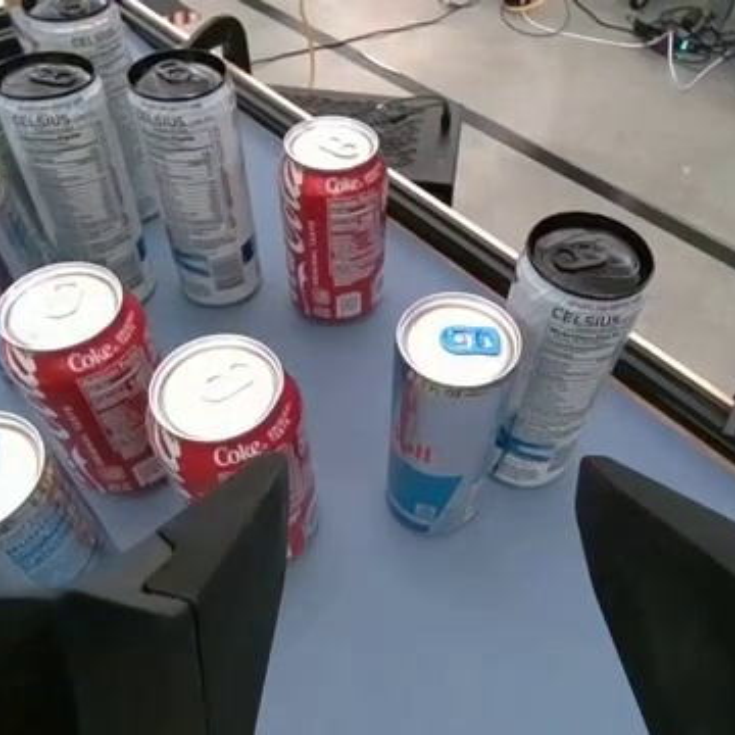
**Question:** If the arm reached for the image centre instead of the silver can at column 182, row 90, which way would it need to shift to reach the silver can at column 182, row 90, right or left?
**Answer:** left

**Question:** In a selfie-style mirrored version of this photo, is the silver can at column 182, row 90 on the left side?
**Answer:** no

